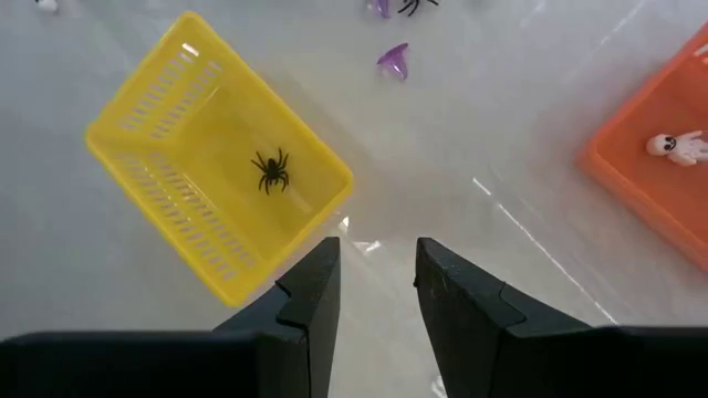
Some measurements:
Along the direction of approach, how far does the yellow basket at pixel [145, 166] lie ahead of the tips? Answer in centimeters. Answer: 15.0
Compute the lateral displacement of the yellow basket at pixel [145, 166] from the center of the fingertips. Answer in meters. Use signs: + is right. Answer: -0.158
